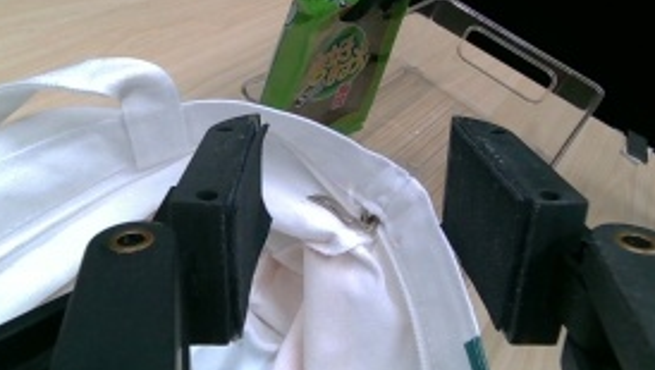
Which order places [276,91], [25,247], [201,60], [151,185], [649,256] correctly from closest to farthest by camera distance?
[649,256]
[25,247]
[151,185]
[276,91]
[201,60]

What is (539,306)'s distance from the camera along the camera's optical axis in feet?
0.282

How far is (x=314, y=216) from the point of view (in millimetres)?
234

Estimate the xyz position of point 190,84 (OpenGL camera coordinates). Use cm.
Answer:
(-10.3, 7.6, -38.5)

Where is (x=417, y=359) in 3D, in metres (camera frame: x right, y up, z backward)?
(0.036, -0.070, -0.213)

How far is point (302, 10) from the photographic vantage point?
23.5 centimetres

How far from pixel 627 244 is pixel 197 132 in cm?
18.0

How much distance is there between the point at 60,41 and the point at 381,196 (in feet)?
0.939

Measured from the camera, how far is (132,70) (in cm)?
19.3

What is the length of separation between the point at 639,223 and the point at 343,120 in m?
0.268

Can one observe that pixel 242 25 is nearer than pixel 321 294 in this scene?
No

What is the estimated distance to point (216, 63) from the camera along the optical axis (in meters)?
0.413

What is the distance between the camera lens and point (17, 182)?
0.191m

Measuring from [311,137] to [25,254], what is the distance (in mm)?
122

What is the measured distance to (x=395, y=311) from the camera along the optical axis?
22.5cm

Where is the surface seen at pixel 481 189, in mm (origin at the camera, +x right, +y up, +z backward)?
(28, -1, -95)

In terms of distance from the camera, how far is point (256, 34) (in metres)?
0.460

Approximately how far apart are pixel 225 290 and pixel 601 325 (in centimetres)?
5.5

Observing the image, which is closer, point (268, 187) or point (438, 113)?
point (268, 187)

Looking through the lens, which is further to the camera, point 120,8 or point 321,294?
point 120,8

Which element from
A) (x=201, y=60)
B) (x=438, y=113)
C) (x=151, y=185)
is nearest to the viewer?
(x=151, y=185)

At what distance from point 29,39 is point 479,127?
37.1 cm

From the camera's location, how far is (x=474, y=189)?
9.9 cm
